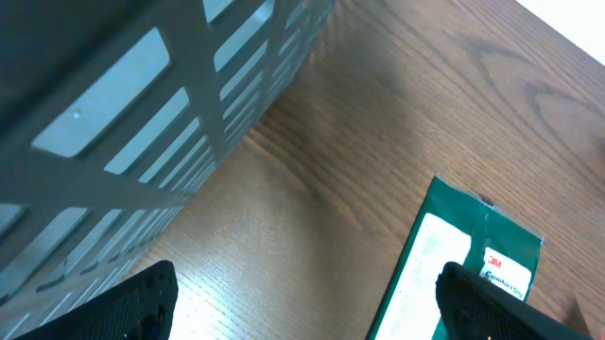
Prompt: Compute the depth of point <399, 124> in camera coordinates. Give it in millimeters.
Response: 321 mm.

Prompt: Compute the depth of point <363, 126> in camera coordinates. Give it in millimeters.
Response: 314 mm.

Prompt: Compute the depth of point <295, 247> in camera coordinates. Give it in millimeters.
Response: 281 mm.

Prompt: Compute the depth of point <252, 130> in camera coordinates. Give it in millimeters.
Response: 295 mm.

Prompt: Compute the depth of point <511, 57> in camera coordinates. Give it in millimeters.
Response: 363 mm.

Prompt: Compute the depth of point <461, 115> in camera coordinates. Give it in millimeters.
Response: 337 mm.

